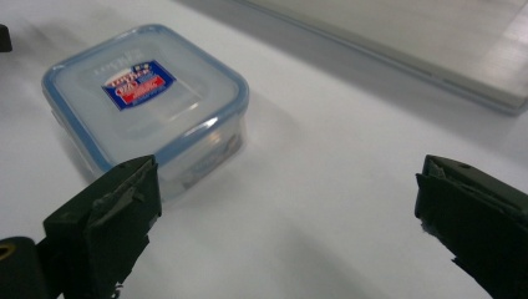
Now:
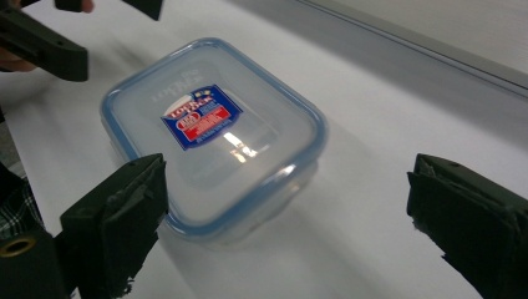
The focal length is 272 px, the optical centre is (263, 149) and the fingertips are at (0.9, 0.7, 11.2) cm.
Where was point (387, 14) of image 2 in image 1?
[314, 12]
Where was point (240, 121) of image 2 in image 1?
[174, 87]
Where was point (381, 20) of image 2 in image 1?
[309, 17]
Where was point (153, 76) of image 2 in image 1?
[98, 54]
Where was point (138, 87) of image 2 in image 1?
[82, 63]
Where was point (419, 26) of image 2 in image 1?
[340, 22]
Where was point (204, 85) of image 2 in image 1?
[144, 60]
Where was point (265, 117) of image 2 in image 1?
[196, 83]
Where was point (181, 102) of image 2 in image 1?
[121, 74]
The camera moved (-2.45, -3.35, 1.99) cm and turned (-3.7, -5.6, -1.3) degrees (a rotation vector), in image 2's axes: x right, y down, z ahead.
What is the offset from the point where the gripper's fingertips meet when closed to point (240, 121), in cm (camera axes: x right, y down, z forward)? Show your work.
Match in image 1: (174, 87)
Lens distortion: small
Without the rotation = (174, 87) rotated by (3.7, 5.6, 1.3) degrees = (203, 68)
Parallax in y = 68 - 121 = -53 px
Pixels from centre = 68 - 149 = -81 px
Depth = (focal length × move down - pixels from centre × move ahead) / parallax = (272 × (-3.35) - (-81) × 1.99) / (-53) = (-911.2 - (-161.19)) / (-53) = -750.01 / (-53) = 14.2 cm
Right of the camera = (x - centre x) × depth / focal length = (240 - 263) × 14.2 / 272 = -1.2 cm
Down from the camera = (y - centre y) × depth / focal length = (121 - 149) × 14.2 / 272 = -1.5 cm
Offset = (right, down, depth) - fingertips = (-1.2, -1.5, 14.2) - (0.9, 0.7, 11.2) = (-2.1, -2.2, 3.0) cm
Is that point where the fingertips would close? no
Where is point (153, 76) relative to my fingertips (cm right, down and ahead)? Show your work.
Match in image 1: (98, 54)
Lens distortion: small
Without the rotation = (98, 54) rotated by (3.7, 5.6, 1.3) degrees = (131, 36)
Parallax in y = 36 - 76 = -40 px
Pixels from centre = 36 - 149 = -113 px
Depth = (focal length × move down - pixels from centre × move ahead) / parallax = (272 × (-3.35) - (-113) × 1.99) / (-40) = (-911.2 - (-224.87)) / (-40) = -686.33 / (-40) = 17.2 cm
Right of the camera = (x - centre x) × depth / focal length = (153 - 263) × 17.2 / 272 = -7.0 cm
Down from the camera = (y - centre y) × depth / focal length = (76 - 149) × 17.2 / 272 = -4.6 cm
Offset = (right, down, depth) - fingertips = (-7.0, -4.6, 17.2) - (0.9, 0.7, 11.2) = (-7.9, -5.3, 6.0) cm
Is that point where the fingertips would close? no
